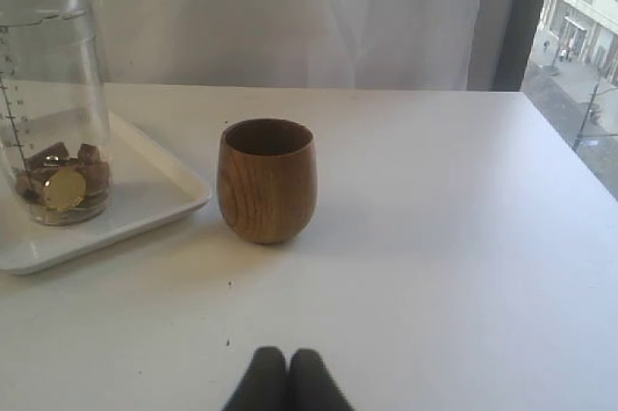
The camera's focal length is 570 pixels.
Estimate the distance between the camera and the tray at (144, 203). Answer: 20.4 inches.
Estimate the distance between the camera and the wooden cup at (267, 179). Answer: 16.7 inches.
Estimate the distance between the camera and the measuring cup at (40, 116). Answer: 17.1 inches.
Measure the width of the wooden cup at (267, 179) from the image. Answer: 3.1 inches.
